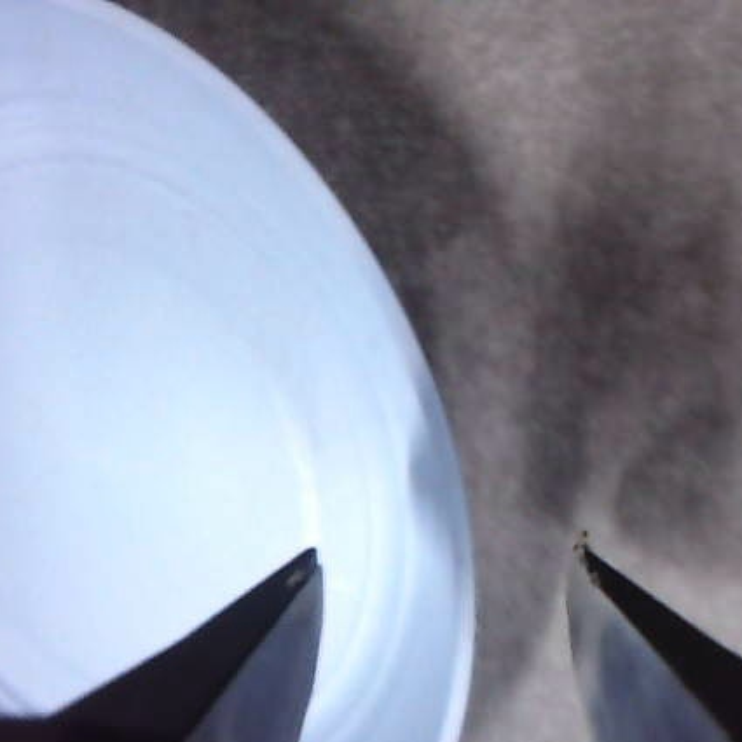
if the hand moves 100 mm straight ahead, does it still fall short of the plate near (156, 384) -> nope
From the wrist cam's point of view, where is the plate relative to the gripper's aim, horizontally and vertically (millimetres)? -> left: 61 mm / up: 19 mm
